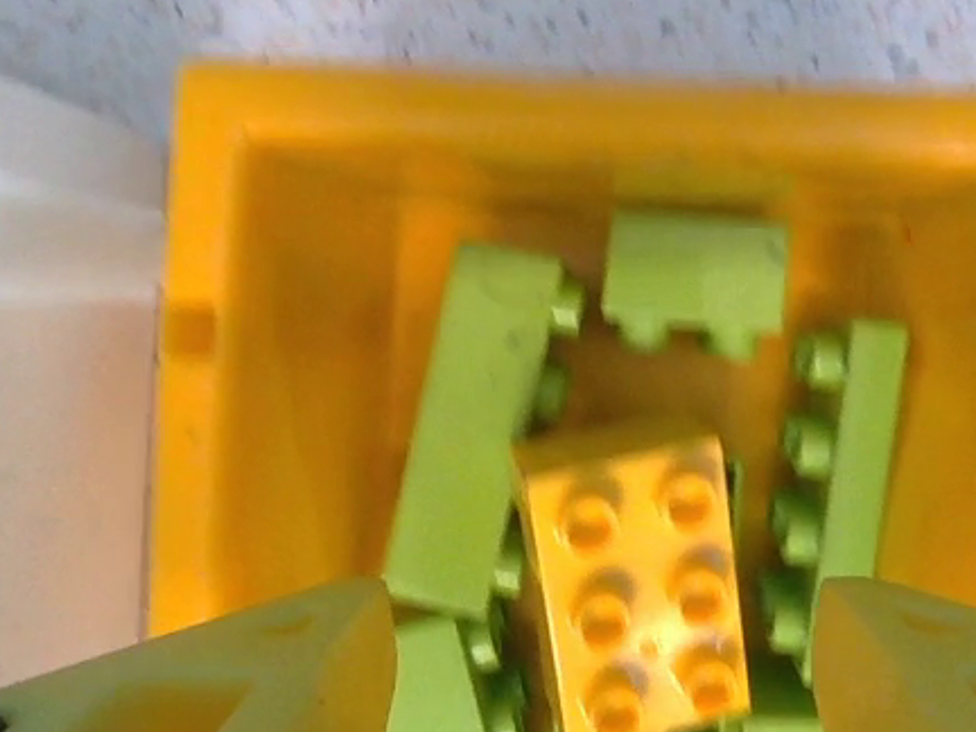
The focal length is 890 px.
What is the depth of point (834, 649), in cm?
8.6
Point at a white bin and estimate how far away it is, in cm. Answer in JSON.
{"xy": [10, 204], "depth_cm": 12.7}
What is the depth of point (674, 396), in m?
0.18
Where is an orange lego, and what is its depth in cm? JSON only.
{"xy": [626, 507], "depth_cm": 14.0}
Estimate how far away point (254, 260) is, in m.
0.12
